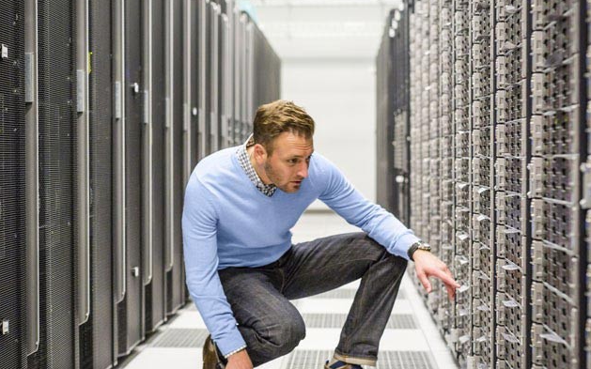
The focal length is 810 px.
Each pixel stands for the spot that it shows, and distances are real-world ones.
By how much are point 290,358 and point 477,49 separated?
1770 mm

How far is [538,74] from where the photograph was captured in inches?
79.4

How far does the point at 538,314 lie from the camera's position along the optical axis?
2076mm

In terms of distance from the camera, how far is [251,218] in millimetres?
3099

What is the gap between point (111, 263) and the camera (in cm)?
374

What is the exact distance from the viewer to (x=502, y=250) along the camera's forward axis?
256 centimetres

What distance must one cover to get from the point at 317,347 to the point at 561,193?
2.50m

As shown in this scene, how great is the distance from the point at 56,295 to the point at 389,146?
20.6 ft

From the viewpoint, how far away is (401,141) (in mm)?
7142

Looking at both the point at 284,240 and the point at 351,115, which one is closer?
the point at 284,240

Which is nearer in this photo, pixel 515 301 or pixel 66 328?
pixel 515 301

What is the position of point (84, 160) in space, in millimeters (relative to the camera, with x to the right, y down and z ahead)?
(-854, -99, 3252)

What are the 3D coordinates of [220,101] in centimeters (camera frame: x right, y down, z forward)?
(-64, -71, 692)

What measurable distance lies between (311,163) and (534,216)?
1245mm

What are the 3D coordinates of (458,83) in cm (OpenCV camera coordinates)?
(69, -43, 344)

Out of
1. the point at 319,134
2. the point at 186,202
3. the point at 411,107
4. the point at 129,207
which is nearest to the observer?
the point at 186,202

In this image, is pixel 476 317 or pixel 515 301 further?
pixel 476 317

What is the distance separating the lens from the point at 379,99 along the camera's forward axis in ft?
38.9

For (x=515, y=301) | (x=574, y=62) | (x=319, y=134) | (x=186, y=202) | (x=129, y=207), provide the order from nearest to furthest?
(x=574, y=62), (x=515, y=301), (x=186, y=202), (x=129, y=207), (x=319, y=134)

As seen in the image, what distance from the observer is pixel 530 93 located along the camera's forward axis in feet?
6.96

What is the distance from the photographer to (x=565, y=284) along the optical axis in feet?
6.08

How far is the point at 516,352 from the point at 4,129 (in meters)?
1.69

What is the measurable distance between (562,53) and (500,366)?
117 centimetres
